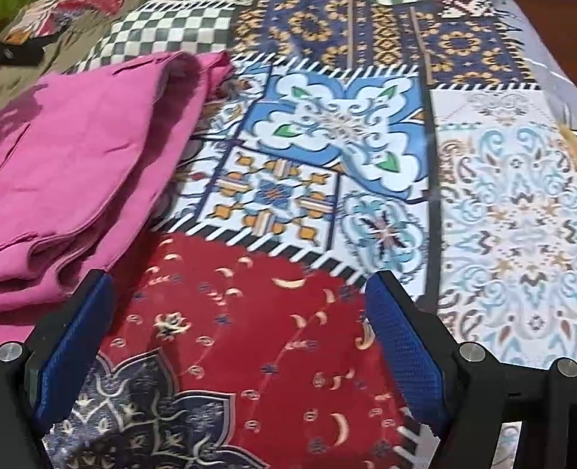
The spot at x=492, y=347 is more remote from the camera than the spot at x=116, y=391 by 0.034 m.
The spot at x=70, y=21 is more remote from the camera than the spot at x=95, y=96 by 0.317 m.
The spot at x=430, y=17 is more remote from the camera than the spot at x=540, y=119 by 0.109 m.
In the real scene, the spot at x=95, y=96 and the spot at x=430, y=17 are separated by 0.329 m, point to point.
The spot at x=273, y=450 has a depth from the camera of 0.125 m.
